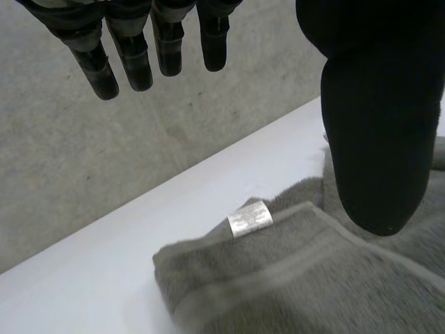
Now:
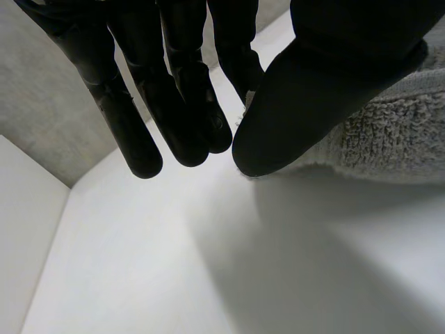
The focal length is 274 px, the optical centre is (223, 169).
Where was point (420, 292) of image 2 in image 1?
out of view
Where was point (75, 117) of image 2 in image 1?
out of view
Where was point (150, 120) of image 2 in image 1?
[79, 229]
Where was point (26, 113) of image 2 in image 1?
out of view
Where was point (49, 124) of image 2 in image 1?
out of view
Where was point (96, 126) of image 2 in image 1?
[11, 231]
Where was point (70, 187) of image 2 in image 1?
out of view
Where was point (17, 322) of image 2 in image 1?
out of view
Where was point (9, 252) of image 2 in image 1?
out of view
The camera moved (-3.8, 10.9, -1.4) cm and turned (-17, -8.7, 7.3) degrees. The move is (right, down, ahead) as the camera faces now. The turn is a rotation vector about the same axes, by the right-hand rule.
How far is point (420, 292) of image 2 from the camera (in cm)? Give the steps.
Same point in image 1: out of view, so can't triangulate
Estimated depth: about 14.2 cm
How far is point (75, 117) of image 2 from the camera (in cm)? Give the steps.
Same point in image 1: out of view, so can't triangulate
Estimated depth: about 66.9 cm
